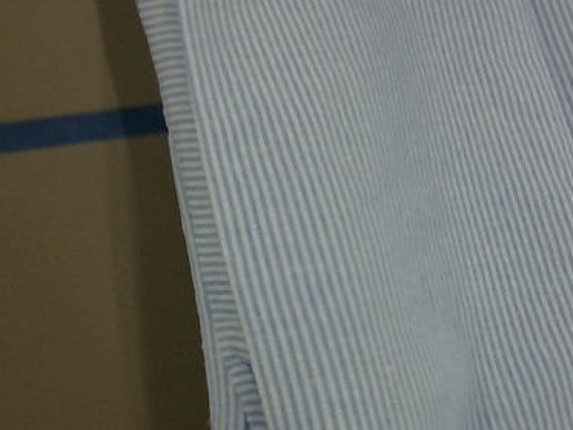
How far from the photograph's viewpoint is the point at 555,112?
0.723 feet

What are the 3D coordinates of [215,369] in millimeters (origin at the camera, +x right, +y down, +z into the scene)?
(-17, 38, 173)

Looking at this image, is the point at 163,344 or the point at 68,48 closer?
the point at 163,344

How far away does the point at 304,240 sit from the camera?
17.0cm

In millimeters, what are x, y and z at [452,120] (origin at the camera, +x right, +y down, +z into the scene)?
(50, -28, 216)

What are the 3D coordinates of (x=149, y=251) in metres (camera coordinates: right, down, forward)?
(-0.039, 0.010, 0.206)

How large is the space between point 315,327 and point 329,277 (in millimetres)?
13

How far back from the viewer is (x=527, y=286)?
7.89 inches

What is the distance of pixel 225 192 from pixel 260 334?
37mm

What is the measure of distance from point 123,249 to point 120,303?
0.016 meters

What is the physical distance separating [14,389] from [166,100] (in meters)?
0.089

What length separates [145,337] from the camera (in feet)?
0.648

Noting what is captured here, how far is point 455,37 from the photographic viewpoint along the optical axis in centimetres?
22.7

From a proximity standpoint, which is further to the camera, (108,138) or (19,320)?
(108,138)

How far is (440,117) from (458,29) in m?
0.033

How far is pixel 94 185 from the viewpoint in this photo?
8.29 inches

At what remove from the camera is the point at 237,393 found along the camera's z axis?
166 mm

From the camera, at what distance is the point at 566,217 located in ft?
0.685

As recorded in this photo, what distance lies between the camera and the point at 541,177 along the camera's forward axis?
0.698ft

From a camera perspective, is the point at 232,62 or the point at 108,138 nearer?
the point at 232,62

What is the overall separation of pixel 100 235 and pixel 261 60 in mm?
67
